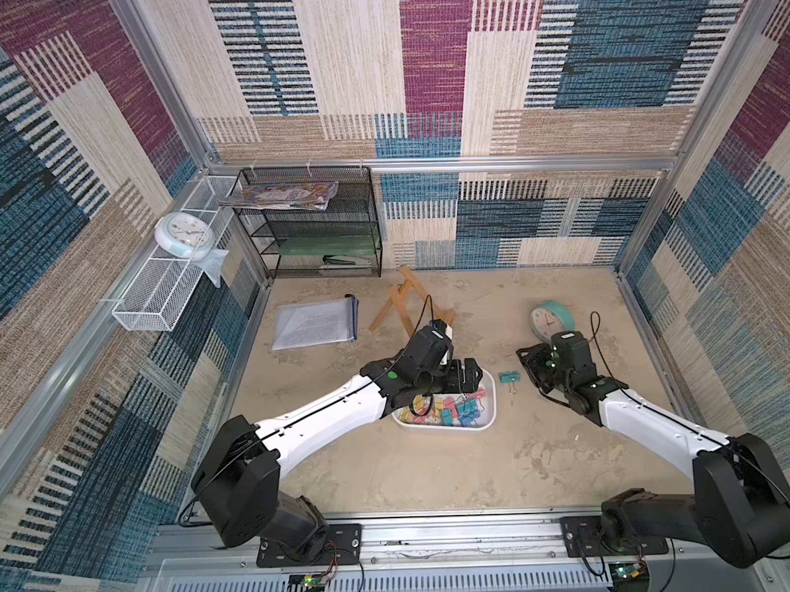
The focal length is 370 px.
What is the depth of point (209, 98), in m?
0.83
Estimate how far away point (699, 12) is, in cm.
73.0
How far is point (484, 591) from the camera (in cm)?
70.8
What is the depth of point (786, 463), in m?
0.71
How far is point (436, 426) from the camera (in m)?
0.87
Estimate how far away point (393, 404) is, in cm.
58.2
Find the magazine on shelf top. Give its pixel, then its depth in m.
(270, 195), 0.884 m
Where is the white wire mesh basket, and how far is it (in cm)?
(155, 299), 71.4 cm
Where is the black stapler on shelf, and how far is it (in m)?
(331, 260), 1.128 m
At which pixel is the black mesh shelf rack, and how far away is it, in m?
(342, 239), 1.122 m
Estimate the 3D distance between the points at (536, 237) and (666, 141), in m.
0.40
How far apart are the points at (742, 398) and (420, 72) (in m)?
0.98
